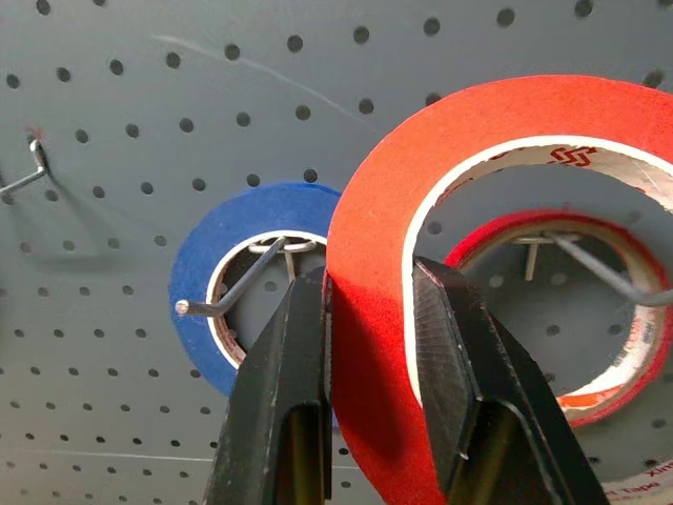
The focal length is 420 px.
Question: Determine whether pixel x=159, y=331 is located at a distance greater than 10 centimetres from the camera.
Answer: Yep.

Question: Is the separation between pixel x=588, y=236 and the camera under 40 centimetres?
Answer: Yep.

Question: distance from pixel x=567, y=282 to pixel x=25, y=153? (in cm) Digits only.
Answer: 23.6

Question: How far off is pixel x=567, y=282 from whoever took this picture? (in cm) Digits only.
Answer: 16.6

